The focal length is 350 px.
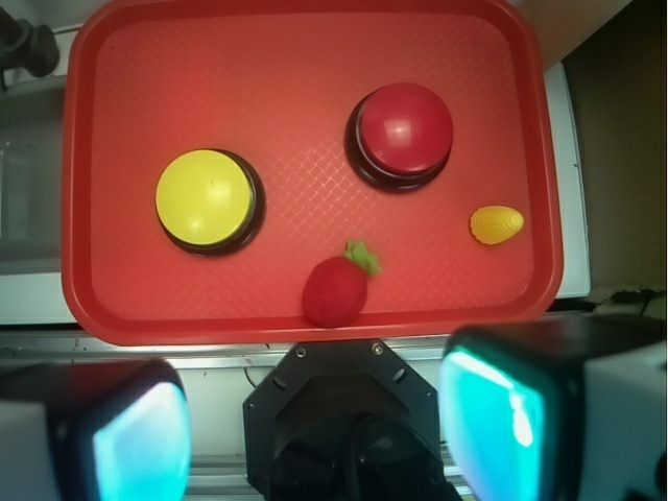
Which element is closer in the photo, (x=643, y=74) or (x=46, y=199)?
(x=643, y=74)

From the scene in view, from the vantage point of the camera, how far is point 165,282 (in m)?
0.276

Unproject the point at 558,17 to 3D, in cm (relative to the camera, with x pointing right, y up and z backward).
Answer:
(20.4, 20.1, -26.1)

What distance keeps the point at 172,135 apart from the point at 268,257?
5.13 inches

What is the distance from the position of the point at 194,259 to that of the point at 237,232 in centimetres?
5.3

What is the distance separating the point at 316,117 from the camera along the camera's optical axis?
11.26 inches

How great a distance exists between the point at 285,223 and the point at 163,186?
0.314 ft

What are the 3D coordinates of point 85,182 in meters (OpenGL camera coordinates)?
(-0.191, 0.060, -0.273)

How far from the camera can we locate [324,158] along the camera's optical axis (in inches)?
11.19

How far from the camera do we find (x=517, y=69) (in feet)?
0.958

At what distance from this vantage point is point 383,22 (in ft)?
0.960

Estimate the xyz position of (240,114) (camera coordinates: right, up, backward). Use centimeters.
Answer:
(-6.4, 11.8, -28.5)

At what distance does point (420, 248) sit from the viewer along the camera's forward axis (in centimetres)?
28.3

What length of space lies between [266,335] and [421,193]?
0.170 m

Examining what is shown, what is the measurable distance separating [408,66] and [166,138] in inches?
8.48

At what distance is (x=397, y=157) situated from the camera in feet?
0.834

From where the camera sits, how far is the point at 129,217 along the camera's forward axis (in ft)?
0.913

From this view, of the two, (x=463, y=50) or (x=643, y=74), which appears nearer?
(x=643, y=74)

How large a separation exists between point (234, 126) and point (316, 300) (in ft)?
0.523

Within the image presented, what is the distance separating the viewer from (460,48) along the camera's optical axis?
29.3cm

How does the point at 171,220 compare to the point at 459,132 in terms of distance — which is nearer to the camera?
the point at 171,220
